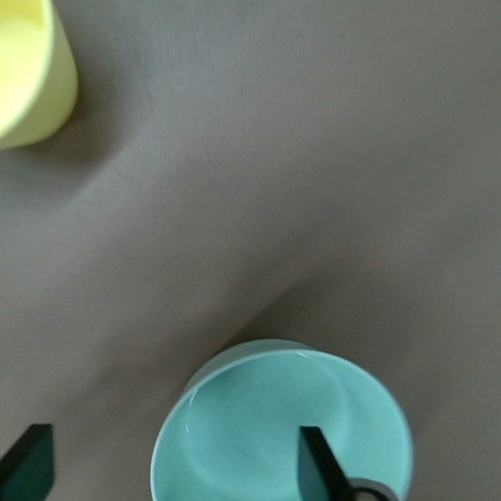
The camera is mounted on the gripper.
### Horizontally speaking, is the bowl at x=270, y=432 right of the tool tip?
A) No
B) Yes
B

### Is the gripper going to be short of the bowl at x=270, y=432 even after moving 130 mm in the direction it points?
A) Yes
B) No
B

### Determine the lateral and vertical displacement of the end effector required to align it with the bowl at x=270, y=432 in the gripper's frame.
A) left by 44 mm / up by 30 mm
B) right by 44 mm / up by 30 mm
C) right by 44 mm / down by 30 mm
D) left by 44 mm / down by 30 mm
C

